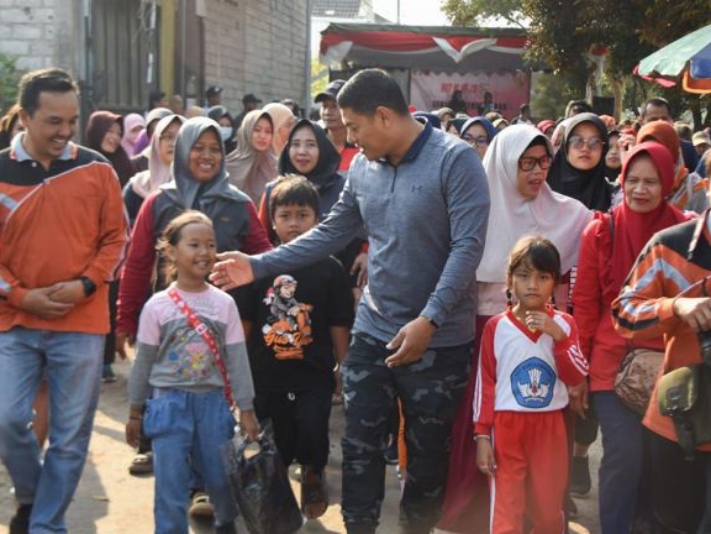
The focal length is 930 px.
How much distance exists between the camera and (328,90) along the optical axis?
835 cm

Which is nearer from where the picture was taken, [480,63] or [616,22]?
[616,22]

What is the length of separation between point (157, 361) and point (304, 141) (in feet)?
8.04

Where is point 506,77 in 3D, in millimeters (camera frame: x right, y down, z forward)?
(4458, -5586, 27438)

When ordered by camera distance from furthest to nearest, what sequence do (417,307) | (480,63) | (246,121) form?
(480,63), (246,121), (417,307)

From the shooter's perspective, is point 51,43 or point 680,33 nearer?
point 51,43

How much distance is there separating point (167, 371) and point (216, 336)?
10.4 inches

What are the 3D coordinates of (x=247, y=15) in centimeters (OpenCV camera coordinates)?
(-241, -560, 2075)

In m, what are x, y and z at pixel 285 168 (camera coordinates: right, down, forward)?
(-0.48, -0.67, 6.36)

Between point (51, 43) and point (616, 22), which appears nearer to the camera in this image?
point (51, 43)

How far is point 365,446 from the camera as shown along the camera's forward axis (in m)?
4.07

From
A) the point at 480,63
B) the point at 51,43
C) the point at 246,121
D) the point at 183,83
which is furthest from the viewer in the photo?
the point at 480,63

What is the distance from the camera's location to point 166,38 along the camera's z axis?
16.6 m

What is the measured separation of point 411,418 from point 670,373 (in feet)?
3.95

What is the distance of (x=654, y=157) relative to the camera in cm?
408

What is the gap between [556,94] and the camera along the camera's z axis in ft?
111

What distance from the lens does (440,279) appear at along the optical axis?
378 centimetres

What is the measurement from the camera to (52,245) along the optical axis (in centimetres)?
417

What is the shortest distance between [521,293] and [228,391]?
1393 millimetres

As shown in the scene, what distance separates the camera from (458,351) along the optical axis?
4062mm

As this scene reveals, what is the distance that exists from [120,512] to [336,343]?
4.67 feet

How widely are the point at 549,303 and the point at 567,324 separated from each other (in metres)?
0.47

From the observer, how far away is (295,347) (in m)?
4.73
